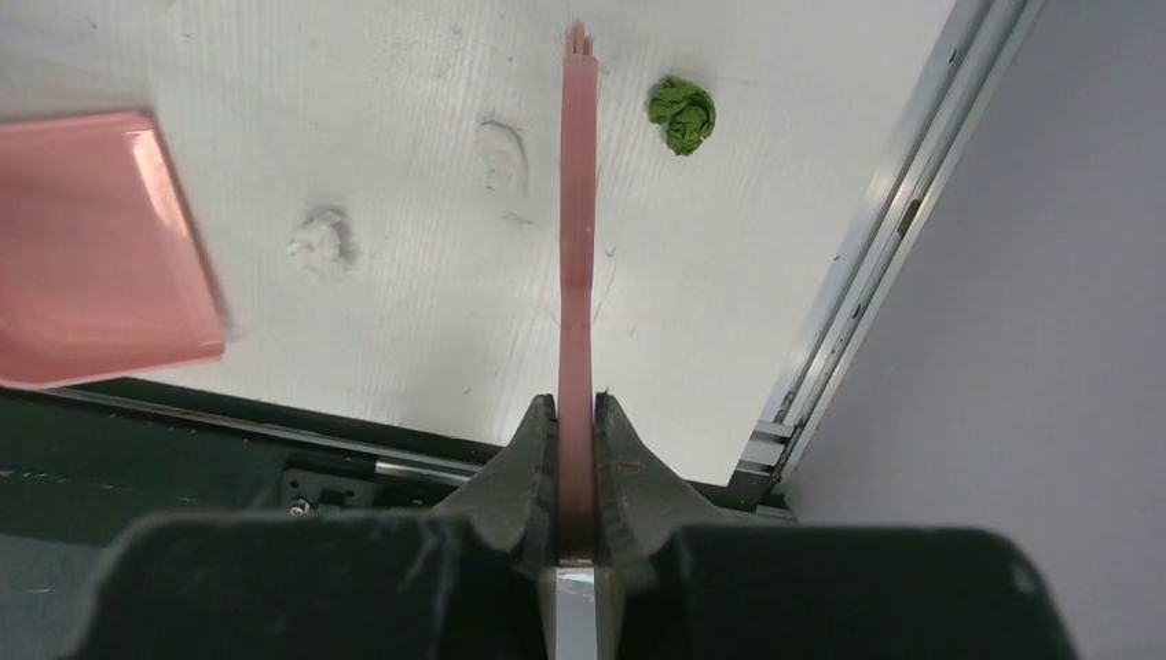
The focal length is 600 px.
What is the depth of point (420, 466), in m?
0.446
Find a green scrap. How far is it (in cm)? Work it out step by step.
Position in the image: (682, 109)
Edge pixels: (656, 87), (706, 137)
Span in pixels = √((706 - 656)² + (137 - 87)²) = 71 px
Real span ≈ 3.7 cm
Depth = focal length · real span / span in pixels = 600 · 3.7 / 71 = 31.3 cm
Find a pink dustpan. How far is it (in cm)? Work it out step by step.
Position in the image: (107, 301)
Edge pixels: (88, 117), (113, 376)
Span in pixels = √((113 - 88)² + (376 - 117)²) = 260 px
Real span ≈ 15.1 cm
Depth = focal length · real span / span in pixels = 600 · 15.1 / 260 = 34.8 cm
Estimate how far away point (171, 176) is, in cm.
33.5
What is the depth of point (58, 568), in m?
0.466
